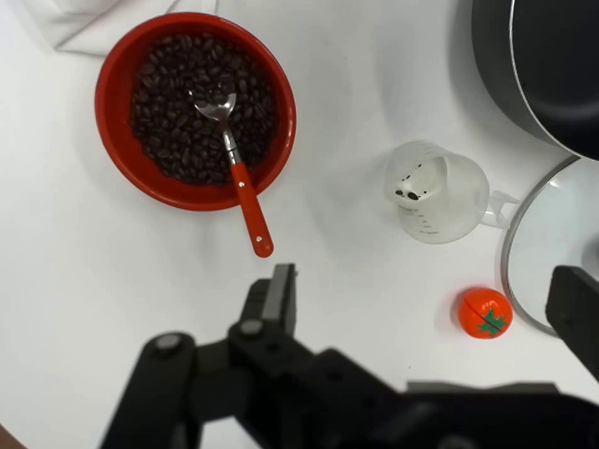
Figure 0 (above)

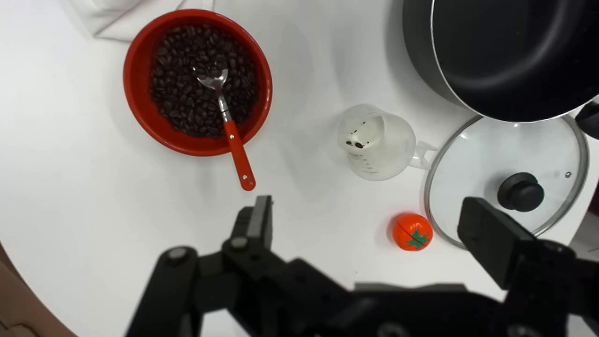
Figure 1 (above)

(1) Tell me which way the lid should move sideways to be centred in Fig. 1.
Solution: left
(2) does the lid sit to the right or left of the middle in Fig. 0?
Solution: right
